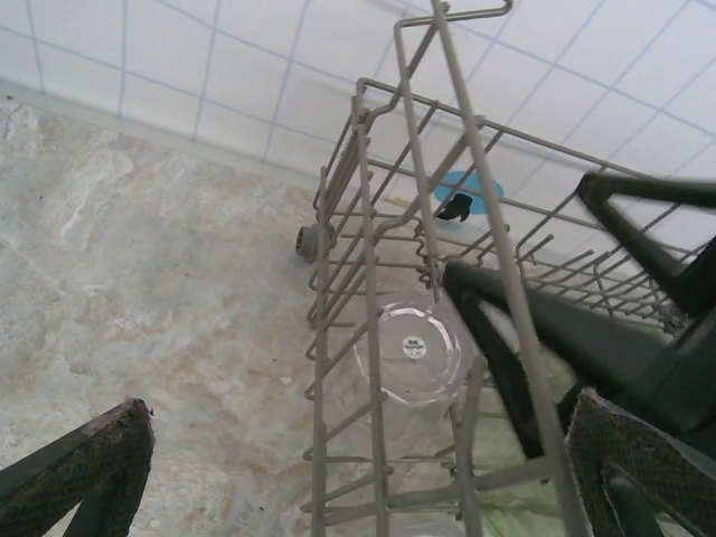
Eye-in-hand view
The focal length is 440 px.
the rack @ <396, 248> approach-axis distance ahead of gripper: 34.6 centimeters
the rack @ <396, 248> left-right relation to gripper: Right
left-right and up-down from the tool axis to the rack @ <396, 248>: 3.8 centimeters right / 11.7 centimeters down
